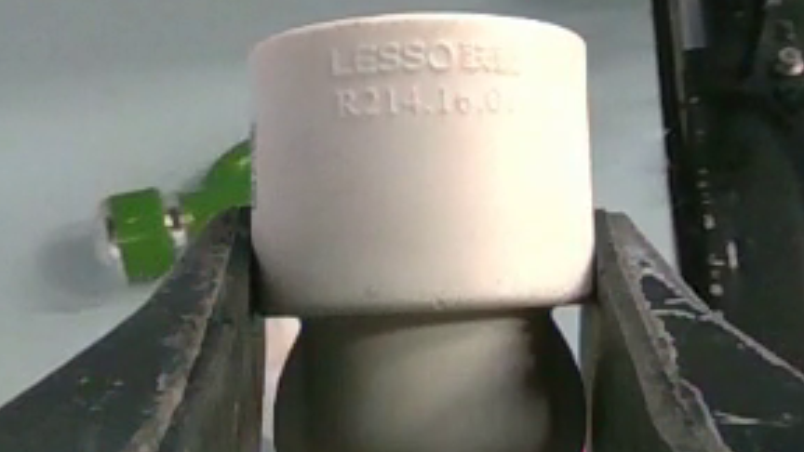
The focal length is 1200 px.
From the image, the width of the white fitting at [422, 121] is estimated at 35 millimetres.
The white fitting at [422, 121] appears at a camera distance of 117 millimetres.
